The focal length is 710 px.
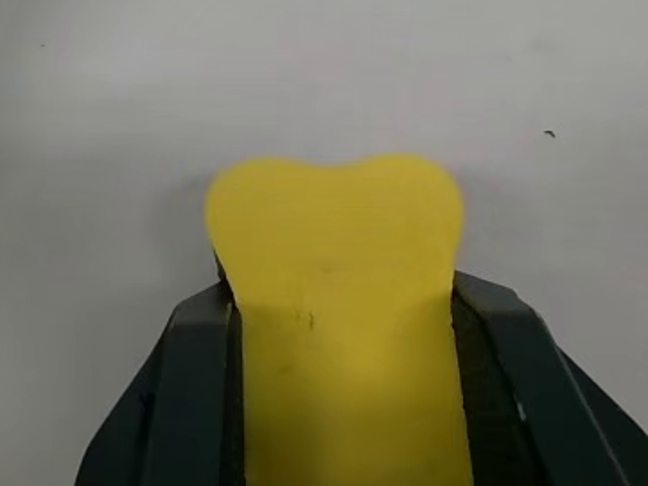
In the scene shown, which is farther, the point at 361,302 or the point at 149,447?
the point at 361,302

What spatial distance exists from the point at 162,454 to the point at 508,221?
71mm

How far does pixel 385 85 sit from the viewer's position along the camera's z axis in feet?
0.401

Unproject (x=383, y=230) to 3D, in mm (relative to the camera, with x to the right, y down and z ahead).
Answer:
(8, -2, 95)

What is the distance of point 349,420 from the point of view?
86 mm

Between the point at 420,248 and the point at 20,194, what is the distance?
0.061 meters

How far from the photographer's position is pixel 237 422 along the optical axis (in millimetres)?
78

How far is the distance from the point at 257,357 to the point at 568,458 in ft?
0.123

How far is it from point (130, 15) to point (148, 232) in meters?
0.041

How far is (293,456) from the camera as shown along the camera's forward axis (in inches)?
3.27

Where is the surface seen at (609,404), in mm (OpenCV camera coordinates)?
(28, 16, 73)

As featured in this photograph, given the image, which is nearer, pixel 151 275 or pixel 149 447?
pixel 149 447

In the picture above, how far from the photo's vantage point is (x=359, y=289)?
9.2 centimetres

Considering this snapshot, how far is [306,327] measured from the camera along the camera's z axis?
0.294 ft

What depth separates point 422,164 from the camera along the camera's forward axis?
100 mm

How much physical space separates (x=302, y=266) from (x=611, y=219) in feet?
0.178

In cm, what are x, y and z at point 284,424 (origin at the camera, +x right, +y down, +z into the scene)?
(-0.5, 2.2, 8.5)

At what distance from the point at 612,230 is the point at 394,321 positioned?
4.6cm

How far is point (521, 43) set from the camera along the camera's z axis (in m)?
0.129

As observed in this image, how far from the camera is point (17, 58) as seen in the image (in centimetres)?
11.4

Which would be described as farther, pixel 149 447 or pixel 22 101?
pixel 22 101
